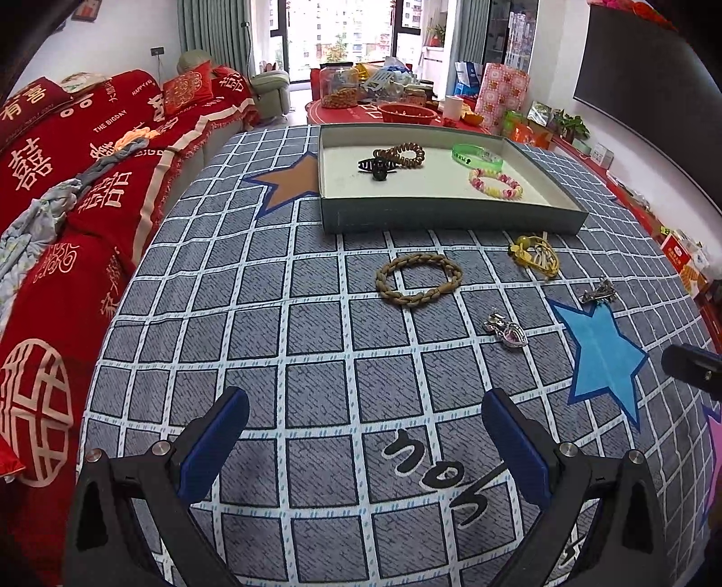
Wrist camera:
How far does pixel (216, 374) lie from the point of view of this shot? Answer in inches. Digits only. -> 5.8
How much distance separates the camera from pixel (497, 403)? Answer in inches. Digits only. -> 3.7
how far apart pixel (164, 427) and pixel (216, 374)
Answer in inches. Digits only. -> 2.0
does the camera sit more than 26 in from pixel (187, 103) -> Yes
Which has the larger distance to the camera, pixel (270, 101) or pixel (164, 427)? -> pixel (270, 101)
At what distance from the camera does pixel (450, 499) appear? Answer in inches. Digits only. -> 4.4
